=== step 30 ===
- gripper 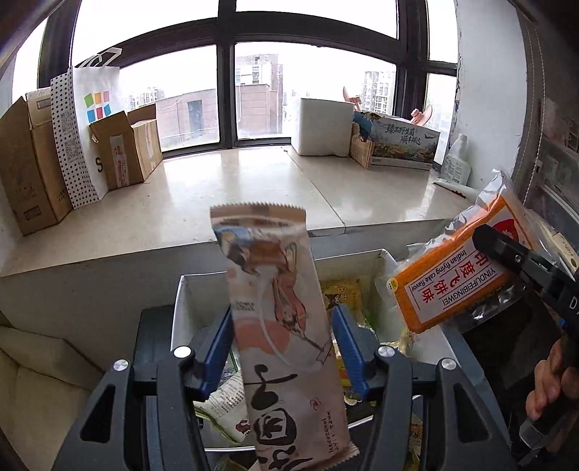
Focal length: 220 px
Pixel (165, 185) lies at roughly 46.7 centimetres from the camera.
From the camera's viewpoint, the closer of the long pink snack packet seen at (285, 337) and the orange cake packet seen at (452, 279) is the long pink snack packet.
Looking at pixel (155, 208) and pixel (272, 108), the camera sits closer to pixel (155, 208).
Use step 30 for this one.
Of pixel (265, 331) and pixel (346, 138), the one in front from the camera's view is pixel (265, 331).
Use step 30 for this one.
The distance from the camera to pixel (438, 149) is 63.2 centimetres.
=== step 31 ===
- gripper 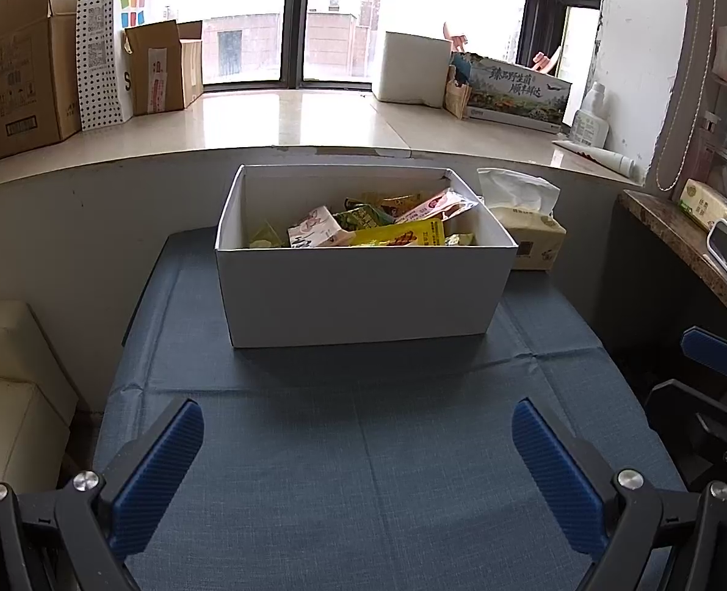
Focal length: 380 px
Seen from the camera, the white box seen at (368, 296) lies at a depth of 35.5 centimetres.
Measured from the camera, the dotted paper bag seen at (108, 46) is 49.7 centimetres away.
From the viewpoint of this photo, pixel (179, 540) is 21.4 centimetres away.
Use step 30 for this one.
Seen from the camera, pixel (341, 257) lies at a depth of 29.6 centimetres.
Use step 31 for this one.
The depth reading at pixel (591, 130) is 70.5 centimetres.
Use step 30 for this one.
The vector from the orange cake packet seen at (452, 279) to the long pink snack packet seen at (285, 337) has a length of 12.8 centimetres.
